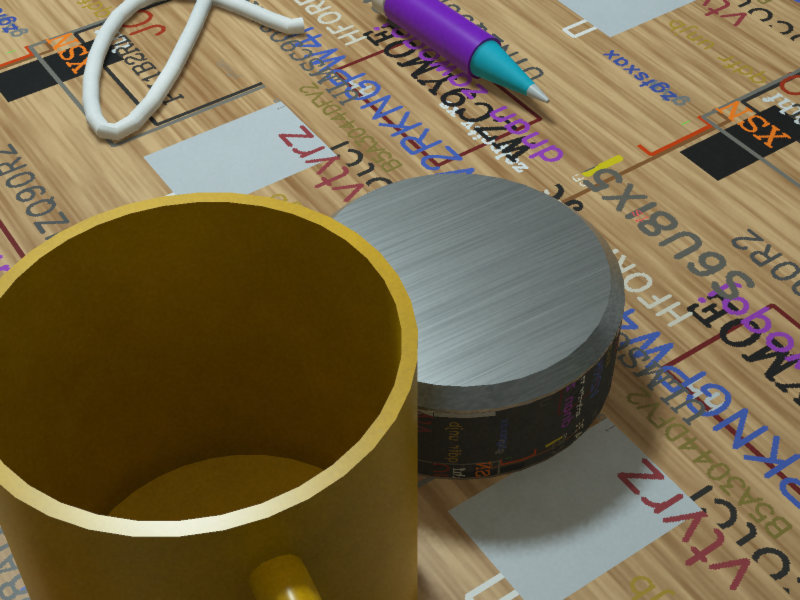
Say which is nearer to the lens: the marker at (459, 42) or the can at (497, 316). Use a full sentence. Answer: In the comparison between the marker at (459, 42) and the can at (497, 316), the closer to the camera is the can.
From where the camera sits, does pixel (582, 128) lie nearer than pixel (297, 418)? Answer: No
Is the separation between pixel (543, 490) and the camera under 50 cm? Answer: Yes
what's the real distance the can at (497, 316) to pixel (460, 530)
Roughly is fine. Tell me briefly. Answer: From the can at (497, 316) to pixel (460, 530) it is 5 cm.
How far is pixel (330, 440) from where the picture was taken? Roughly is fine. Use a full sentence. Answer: In this image, the depth of pixel (330, 440) is roughly 31 cm.
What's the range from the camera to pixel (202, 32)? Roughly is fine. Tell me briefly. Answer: From the lens, pixel (202, 32) is about 46 cm away.
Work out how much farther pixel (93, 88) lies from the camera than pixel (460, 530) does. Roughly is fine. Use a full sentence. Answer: How much farther pixel (93, 88) is than pixel (460, 530) from the camera: 12 cm.
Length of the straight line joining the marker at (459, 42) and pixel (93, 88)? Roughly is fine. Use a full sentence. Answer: The estimated distance from pixel (93, 88) to the marker at (459, 42) is 12 cm.
